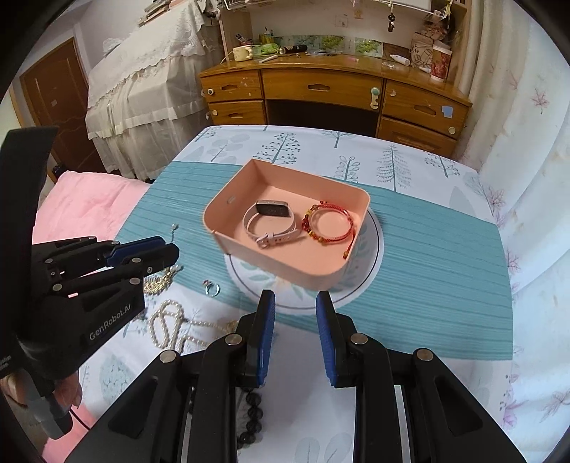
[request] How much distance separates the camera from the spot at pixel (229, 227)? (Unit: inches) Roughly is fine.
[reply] That's 11 in.
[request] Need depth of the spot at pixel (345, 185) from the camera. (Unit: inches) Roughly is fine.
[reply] Maybe 10 in.
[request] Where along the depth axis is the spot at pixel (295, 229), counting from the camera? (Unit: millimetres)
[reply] It's 276 mm away.
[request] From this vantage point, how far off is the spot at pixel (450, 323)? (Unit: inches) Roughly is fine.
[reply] Its depth is about 8 in.
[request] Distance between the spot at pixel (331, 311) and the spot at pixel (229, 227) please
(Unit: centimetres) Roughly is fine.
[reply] My estimate is 22 cm.
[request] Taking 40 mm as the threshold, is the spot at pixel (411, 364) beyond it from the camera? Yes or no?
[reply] Yes.
